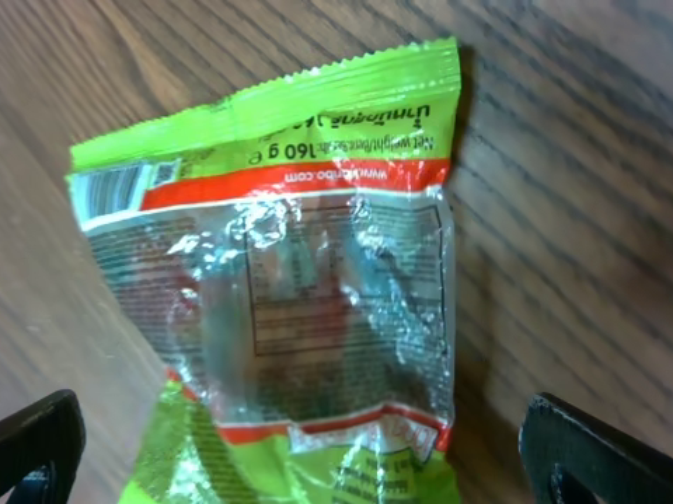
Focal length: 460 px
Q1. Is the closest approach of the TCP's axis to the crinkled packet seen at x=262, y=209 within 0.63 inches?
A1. Nope

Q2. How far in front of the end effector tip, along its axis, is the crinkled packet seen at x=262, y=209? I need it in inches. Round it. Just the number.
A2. 2

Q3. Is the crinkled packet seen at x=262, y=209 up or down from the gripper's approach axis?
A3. up

